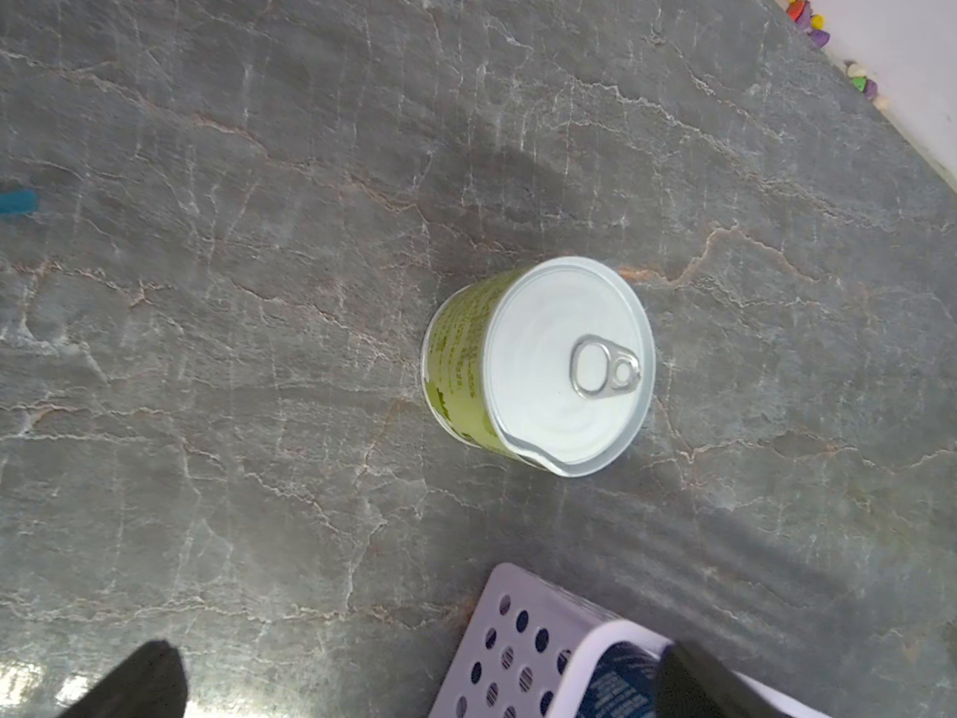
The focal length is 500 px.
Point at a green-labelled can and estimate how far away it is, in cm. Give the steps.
Location: (536, 366)
Opposite edges: (508, 457), (576, 257)
Size in the image = sqrt((576 - 508)^2 + (457 - 257)^2) = 211 px
Real size ≈ 7.2 cm
Distance = focal length * real size / size in the image = 500 * 7.2 / 211 = 17.1 cm
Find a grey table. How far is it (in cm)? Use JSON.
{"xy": [234, 485], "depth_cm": 20.4}
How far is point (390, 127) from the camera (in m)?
0.218
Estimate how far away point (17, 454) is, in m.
0.178
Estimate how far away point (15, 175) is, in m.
0.174
